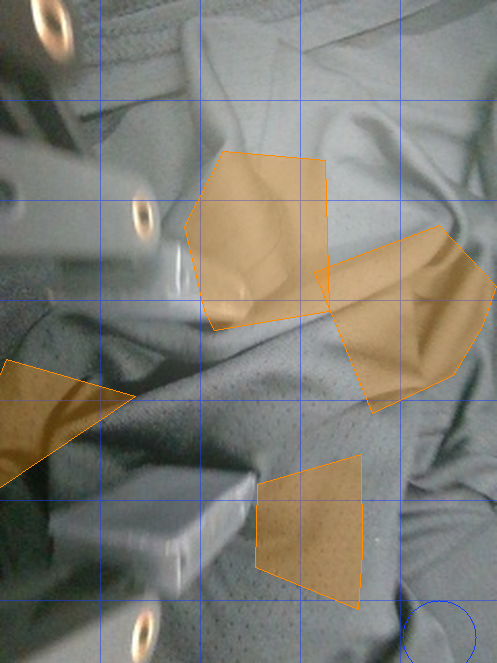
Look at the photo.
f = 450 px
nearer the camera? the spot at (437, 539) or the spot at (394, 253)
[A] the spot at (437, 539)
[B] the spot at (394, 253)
B
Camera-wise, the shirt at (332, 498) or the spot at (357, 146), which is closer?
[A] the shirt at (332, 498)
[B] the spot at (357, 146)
A
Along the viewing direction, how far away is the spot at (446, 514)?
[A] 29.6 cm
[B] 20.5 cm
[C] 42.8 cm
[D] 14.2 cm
D
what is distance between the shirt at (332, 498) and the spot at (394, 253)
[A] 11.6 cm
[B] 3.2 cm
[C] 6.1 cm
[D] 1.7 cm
C
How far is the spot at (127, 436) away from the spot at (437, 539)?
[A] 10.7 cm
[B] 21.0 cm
A
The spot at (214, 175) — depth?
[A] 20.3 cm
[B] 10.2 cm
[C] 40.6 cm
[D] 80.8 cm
B
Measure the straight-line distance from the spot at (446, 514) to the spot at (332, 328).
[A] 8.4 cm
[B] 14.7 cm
A
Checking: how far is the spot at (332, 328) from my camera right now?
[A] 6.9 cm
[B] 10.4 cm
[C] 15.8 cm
B
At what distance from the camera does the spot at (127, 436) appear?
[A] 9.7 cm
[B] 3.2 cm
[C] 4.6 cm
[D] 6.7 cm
A
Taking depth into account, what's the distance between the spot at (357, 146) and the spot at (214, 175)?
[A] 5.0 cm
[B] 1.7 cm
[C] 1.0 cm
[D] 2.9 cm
A
